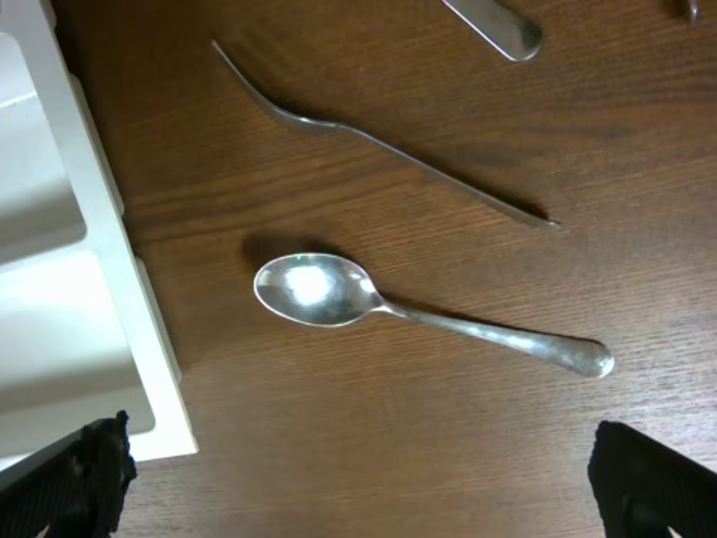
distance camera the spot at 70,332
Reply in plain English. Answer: The estimated depth of the spot at 70,332 from the camera is 30.2 centimetres.
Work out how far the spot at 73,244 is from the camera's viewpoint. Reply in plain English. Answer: The image puts the spot at 73,244 at a depth of 23.9 centimetres.
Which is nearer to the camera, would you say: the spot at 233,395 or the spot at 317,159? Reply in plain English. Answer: For the spot at 233,395 versus the spot at 317,159, closer to the camera is the spot at 317,159.
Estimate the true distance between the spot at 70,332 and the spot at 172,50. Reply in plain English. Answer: The actual distance between the spot at 70,332 and the spot at 172,50 is close to 18.3 centimetres.
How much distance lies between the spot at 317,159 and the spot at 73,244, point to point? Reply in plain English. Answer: The spot at 317,159 and the spot at 73,244 are 13.0 centimetres apart.
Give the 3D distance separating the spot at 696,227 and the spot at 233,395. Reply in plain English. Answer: A straight line from the spot at 696,227 to the spot at 233,395 would be 27.0 centimetres long.
